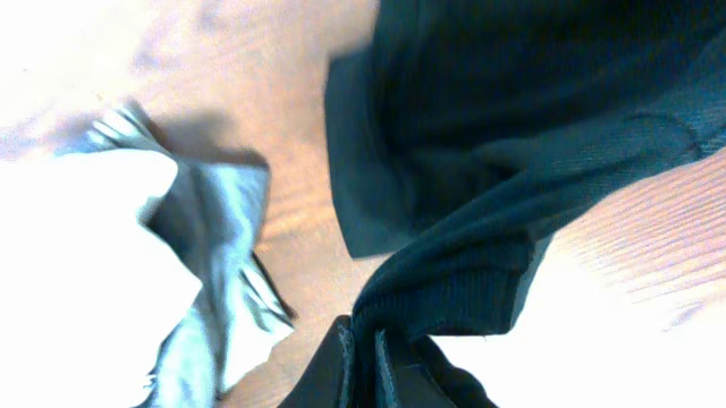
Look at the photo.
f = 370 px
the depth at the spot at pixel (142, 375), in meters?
0.251 meters
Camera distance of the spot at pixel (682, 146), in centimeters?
26.3 centimeters
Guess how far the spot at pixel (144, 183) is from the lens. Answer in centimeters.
25.2 centimeters
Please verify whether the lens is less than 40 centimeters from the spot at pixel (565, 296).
yes
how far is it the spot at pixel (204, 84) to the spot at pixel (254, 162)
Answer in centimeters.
10.5 centimeters
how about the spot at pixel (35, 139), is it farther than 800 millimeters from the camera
no
